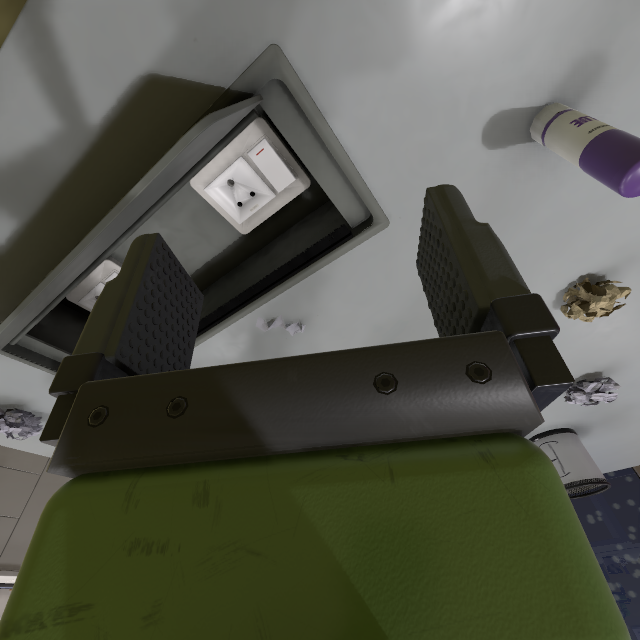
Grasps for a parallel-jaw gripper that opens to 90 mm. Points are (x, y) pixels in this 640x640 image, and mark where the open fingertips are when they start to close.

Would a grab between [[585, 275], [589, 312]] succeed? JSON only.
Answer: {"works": true}

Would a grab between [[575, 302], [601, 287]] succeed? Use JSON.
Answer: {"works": false, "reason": "too_narrow"}

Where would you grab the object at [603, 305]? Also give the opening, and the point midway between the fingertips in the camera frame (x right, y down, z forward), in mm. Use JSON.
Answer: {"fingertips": [[558, 319], [622, 266]], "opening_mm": 81, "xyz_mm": [296, -27, 356]}

